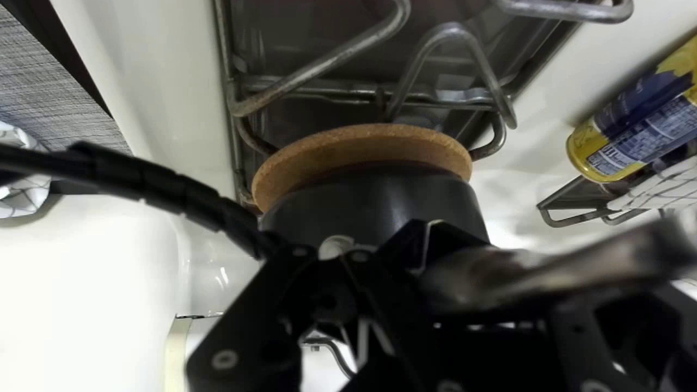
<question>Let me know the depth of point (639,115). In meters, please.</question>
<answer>0.290 meters</answer>
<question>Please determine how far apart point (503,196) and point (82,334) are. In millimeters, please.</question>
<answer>691 millimeters</answer>
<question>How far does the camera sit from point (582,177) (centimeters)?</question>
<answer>45.5 centimeters</answer>
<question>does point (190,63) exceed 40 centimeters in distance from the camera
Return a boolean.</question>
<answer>false</answer>
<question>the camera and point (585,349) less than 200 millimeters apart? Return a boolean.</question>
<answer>true</answer>
